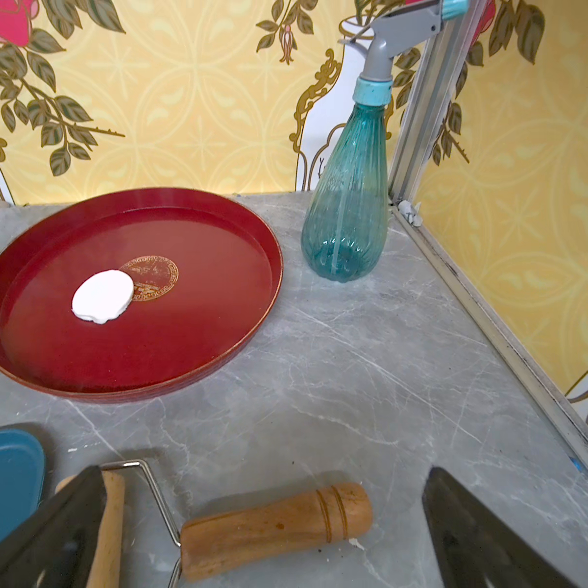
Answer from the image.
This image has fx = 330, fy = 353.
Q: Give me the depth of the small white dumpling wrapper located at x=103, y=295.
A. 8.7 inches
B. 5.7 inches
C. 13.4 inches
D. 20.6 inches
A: C.
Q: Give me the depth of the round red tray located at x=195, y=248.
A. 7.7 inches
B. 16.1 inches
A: B.
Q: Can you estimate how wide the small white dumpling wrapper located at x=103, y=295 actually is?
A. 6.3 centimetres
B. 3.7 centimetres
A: A.
